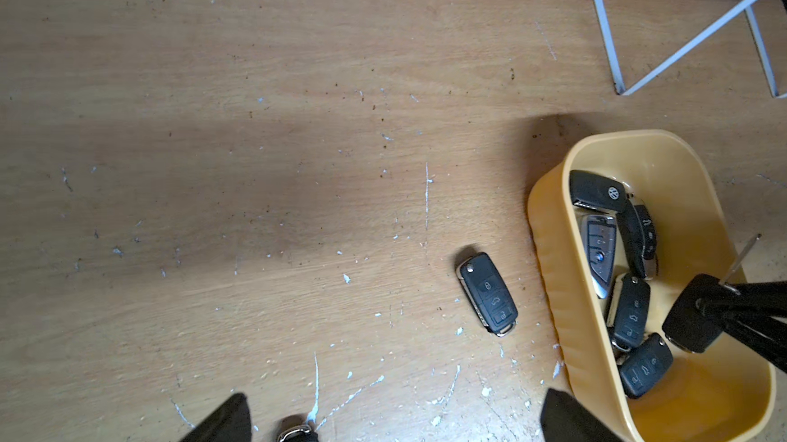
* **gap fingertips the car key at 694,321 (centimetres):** 29.5
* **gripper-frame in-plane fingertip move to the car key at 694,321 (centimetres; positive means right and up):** 25.0, -8.5
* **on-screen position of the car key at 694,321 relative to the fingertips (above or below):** above
